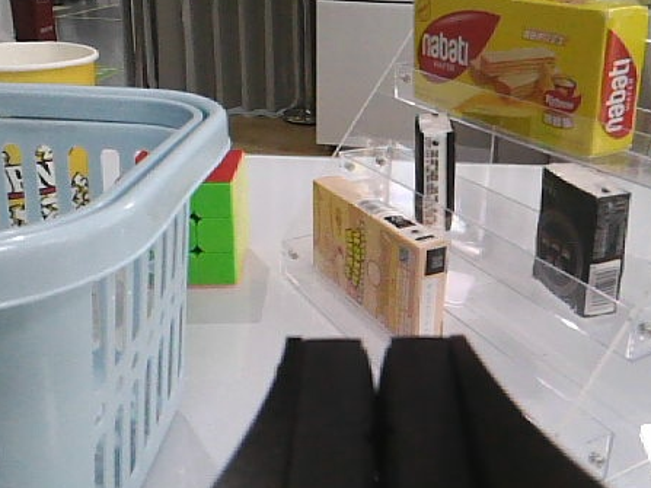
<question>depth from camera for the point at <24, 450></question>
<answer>0.269 metres</answer>
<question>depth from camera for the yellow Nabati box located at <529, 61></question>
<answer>0.457 metres</answer>
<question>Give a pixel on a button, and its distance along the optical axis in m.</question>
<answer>not in this picture</answer>
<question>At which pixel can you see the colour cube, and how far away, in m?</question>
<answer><216, 222>, 0.566 metres</answer>
